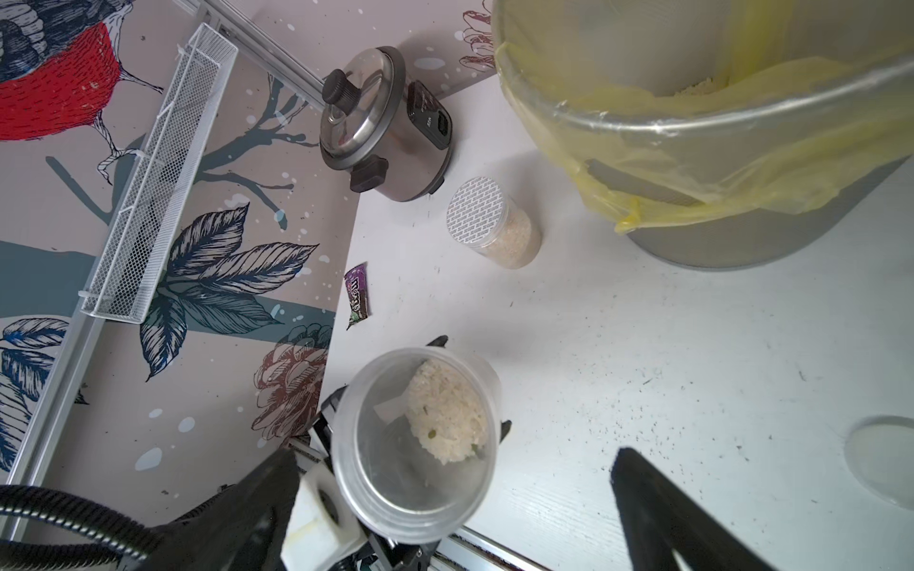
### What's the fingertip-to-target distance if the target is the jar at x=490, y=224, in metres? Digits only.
0.308

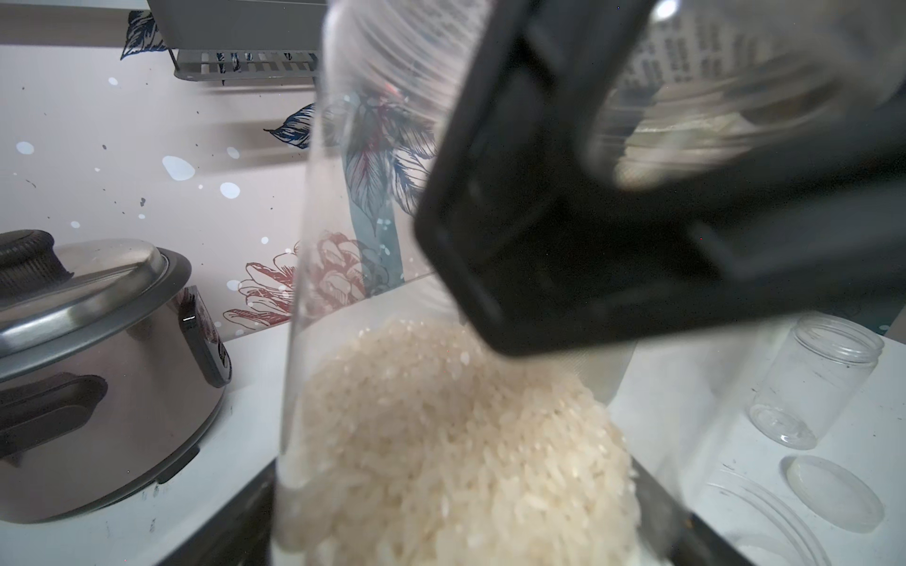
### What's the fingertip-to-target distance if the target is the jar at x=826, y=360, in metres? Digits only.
0.381

